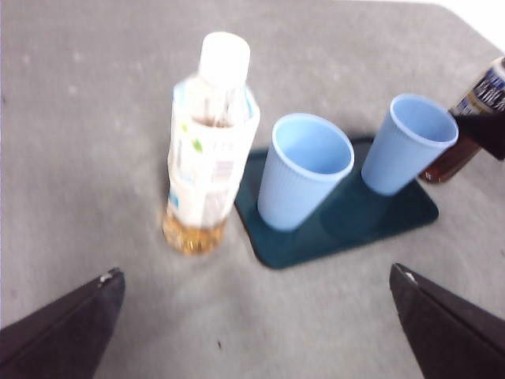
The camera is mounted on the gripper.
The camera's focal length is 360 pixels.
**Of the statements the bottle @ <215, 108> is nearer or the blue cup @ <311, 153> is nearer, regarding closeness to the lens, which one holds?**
the bottle is nearer

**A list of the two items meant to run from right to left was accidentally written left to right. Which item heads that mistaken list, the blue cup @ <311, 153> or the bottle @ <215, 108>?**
the bottle

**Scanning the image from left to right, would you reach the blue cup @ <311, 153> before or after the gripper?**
after

